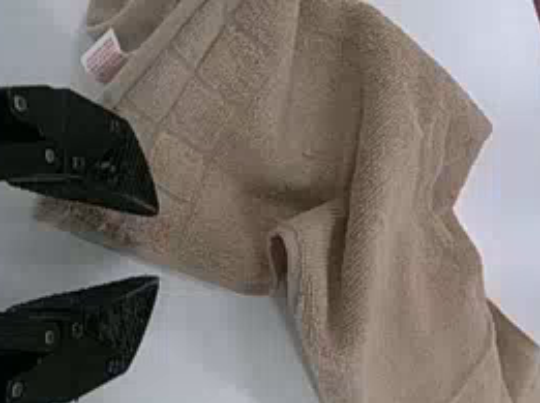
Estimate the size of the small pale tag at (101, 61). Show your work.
Actual size ≈ 1.9 cm
Opposite edges: (89, 74), (118, 45)
Size in pixels = √((118 - 89)² + (74 - 45)²) = 41 px
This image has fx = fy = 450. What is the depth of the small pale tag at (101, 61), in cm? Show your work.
Depth = focal length × actual size / size in pixels = 450 × 1.9 / 41 = 20.9 cm
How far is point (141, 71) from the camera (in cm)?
20.8
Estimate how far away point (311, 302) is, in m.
0.250
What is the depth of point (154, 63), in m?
0.211
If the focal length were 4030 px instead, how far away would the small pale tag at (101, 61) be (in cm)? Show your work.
Depth = focal length × actual size / size in pixels = 4030 × 1.9 / 41 = 186.8 cm
